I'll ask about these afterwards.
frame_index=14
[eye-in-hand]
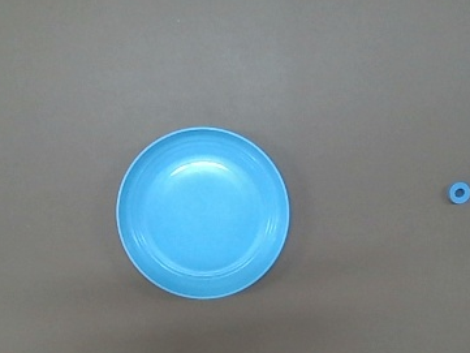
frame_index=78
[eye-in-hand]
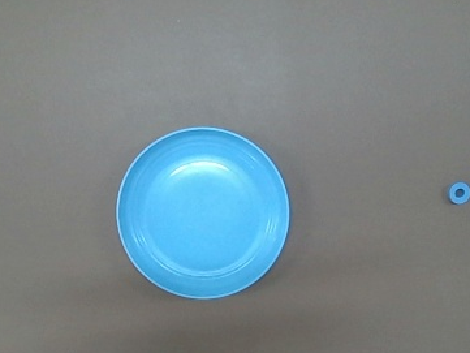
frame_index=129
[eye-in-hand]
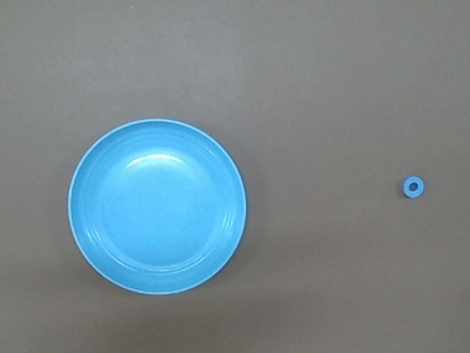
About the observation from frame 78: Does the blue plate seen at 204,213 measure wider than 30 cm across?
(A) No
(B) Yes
(A)
